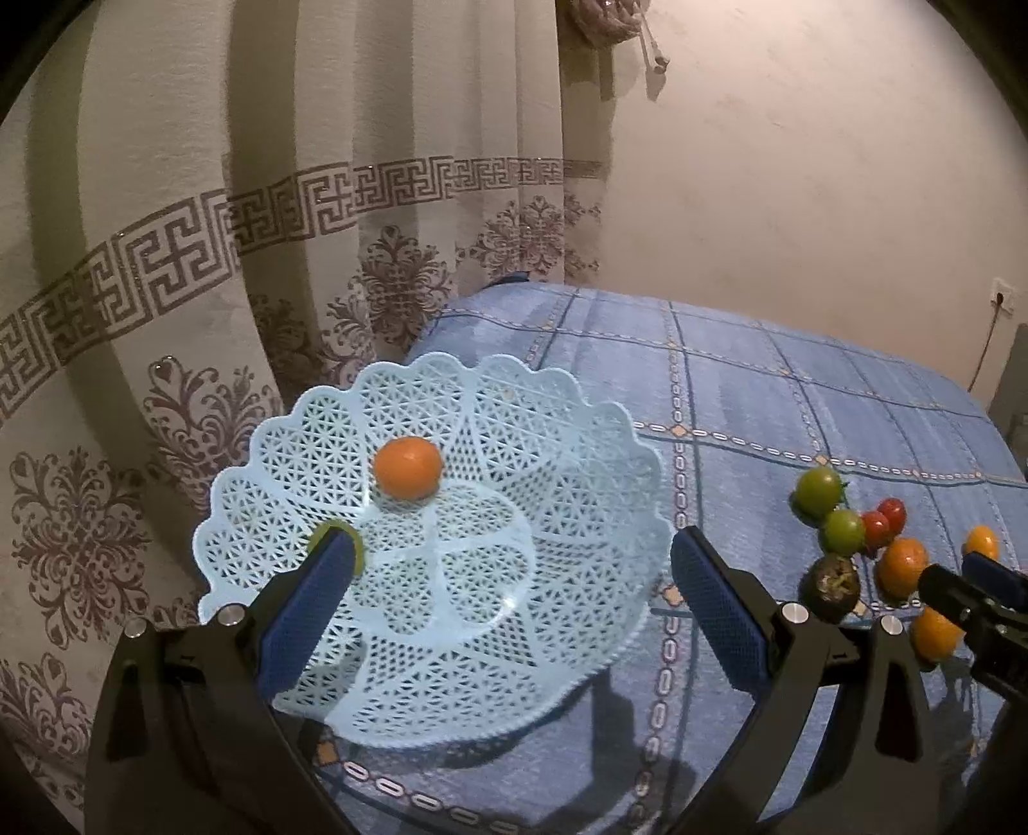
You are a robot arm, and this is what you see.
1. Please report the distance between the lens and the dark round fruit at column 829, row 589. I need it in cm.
Maybe 14.3 cm.
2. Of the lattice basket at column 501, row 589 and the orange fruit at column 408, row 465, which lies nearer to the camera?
The lattice basket, by the look of it.
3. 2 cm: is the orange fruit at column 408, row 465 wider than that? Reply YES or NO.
YES
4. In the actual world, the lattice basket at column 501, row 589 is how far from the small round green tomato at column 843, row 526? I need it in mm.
I get 207 mm.
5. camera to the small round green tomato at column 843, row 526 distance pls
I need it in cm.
It's roughly 17.0 cm from the lens.
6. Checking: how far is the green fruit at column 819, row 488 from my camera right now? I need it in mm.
About 192 mm.
